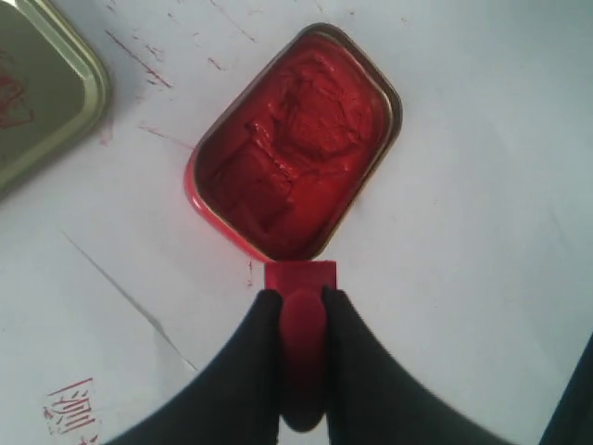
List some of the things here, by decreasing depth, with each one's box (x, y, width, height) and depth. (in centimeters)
red ink paste tin: [184, 24, 217, 237]; 24.2 cm
metal tin lid: [0, 0, 109, 193]; 20.4 cm

